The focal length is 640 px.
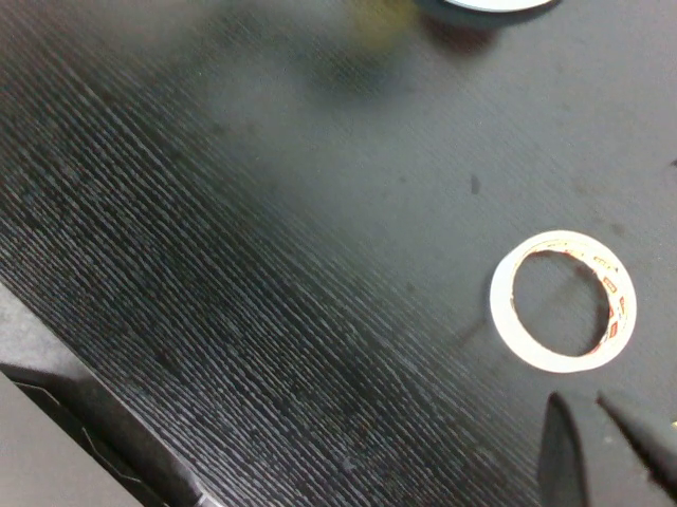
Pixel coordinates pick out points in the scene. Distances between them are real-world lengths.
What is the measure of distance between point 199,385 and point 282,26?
24.8 centimetres

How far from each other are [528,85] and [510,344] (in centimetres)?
19.1

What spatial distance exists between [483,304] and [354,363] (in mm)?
95

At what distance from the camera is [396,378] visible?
398mm

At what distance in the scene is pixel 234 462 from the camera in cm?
37.3

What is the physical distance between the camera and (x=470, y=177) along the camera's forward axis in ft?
1.437

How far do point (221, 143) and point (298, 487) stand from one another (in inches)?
8.64

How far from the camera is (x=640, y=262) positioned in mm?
445

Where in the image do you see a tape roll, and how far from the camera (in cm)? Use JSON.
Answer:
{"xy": [564, 302], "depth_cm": 42.9}

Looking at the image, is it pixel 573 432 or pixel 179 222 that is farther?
pixel 179 222

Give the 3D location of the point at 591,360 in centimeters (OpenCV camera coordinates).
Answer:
(16.3, 6.2, 40.2)

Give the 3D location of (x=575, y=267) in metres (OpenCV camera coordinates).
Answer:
(0.167, 0.004, 0.437)

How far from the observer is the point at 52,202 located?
39.1 cm

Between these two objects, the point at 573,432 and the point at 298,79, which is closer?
the point at 573,432

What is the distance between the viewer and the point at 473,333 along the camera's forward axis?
41.2 cm

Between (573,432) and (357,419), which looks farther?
(357,419)

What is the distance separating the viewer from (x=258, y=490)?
1.219 feet

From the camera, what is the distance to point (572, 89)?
47.0 centimetres
